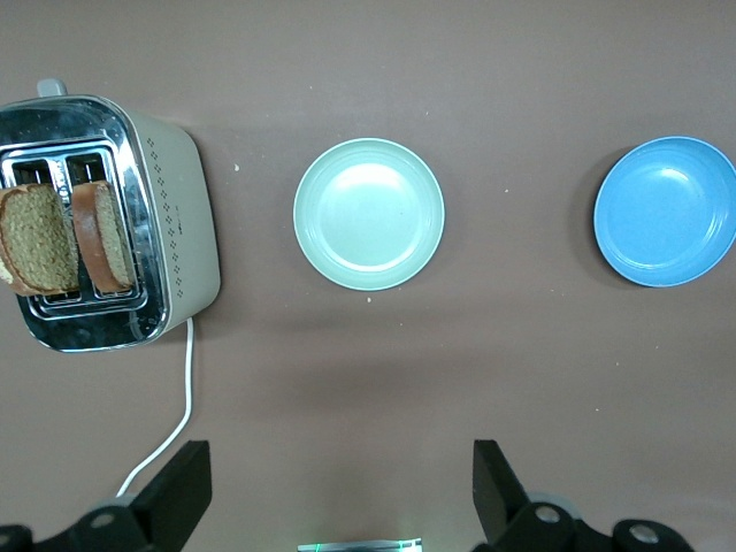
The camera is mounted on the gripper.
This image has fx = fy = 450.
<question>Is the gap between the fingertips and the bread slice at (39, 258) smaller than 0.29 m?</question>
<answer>no</answer>
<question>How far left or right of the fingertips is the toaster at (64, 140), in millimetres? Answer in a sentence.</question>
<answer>The left-right offset of the toaster at (64, 140) with respect to the end effector is 279 mm left.</answer>
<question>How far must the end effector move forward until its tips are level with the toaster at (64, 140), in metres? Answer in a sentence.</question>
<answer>Depth-wise, along the approach, the toaster at (64, 140) lies in front of the fingers by 0.266 m.</answer>
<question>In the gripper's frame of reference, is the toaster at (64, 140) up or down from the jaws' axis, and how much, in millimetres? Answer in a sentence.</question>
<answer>The TCP, moving up or down in the end effector's frame to center on the toaster at (64, 140), needs to go 171 mm up.</answer>
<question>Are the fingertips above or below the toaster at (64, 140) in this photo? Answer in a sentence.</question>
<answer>The fingertips appear below the toaster at (64, 140) in the photo.</answer>
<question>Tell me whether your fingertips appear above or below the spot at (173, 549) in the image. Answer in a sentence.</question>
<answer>The fingertips appear above the spot at (173, 549) in the image.</answer>
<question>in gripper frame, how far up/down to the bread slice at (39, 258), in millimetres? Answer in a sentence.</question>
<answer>The up/down move of the end effector in its own frame that lines it up with the bread slice at (39, 258) is 61 mm up.</answer>
